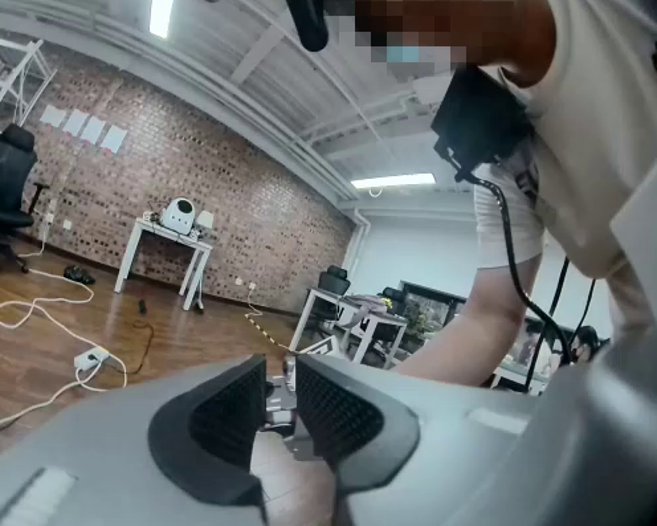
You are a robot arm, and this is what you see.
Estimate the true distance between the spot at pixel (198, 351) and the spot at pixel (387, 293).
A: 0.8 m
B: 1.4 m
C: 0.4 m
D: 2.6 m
D
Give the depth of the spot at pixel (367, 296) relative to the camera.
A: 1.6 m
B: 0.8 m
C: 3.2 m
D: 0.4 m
A
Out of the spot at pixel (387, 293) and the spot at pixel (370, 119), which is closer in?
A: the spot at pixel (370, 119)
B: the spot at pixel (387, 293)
A
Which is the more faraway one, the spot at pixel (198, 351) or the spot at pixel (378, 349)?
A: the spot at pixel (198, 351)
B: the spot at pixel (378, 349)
B
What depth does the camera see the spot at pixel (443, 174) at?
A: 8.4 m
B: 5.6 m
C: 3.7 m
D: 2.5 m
D
